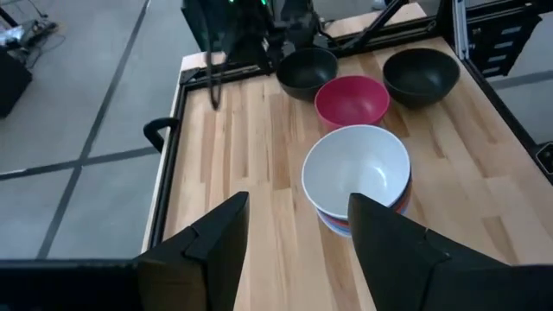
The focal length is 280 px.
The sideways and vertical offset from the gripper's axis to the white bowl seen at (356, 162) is 11.3 cm to the right and 10.5 cm down.
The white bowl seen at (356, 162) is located 35.7 cm from the end effector's fingertips.
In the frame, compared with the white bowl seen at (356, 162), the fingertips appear lower.
